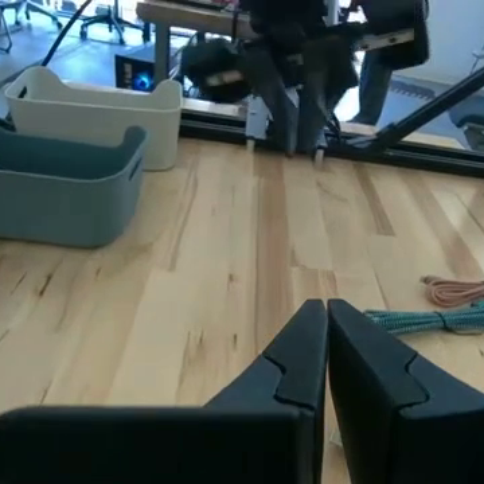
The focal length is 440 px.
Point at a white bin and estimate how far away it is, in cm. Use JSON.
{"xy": [62, 112], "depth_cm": 47.9}
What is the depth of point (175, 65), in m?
1.921
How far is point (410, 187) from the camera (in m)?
0.656
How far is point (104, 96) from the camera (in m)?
0.597
